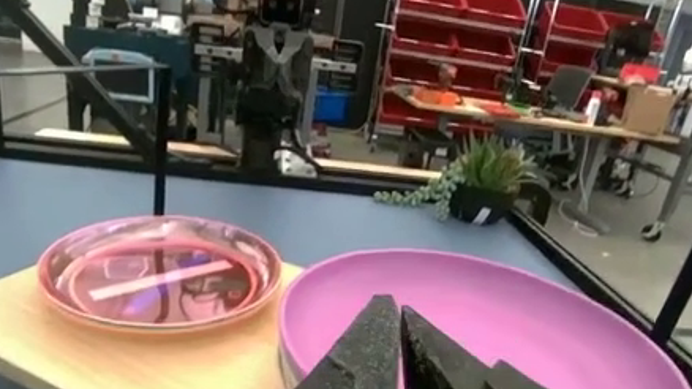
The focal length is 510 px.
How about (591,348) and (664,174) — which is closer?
(591,348)

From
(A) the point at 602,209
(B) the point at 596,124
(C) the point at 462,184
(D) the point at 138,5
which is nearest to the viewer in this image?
(C) the point at 462,184

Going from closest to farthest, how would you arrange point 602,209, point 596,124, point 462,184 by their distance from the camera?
point 462,184 < point 596,124 < point 602,209

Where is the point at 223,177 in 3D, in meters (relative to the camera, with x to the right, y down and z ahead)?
(-0.169, -0.022, 0.705)

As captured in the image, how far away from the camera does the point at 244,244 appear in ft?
1.273

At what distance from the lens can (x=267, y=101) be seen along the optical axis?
687 mm

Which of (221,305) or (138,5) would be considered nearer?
(221,305)

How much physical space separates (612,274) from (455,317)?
8.640 ft

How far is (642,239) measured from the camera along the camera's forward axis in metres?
3.137

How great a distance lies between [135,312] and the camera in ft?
1.019

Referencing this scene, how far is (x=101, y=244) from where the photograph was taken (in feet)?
1.193

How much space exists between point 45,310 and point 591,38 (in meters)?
4.249

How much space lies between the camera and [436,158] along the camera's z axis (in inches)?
115.86

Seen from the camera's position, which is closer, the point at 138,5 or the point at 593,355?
the point at 593,355

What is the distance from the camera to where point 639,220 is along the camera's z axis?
347.0cm

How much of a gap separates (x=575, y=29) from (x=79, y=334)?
4202 mm

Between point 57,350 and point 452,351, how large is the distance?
0.271 meters

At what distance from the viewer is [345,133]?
13.038ft

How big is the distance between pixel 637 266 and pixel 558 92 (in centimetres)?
135.1

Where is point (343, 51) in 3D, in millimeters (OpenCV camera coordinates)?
(-3, -156, 570)

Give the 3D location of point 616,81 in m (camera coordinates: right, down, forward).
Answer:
(1.789, -0.742, 3.431)

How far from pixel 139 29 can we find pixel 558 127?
7.526 ft

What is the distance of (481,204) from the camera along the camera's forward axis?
0.673 m
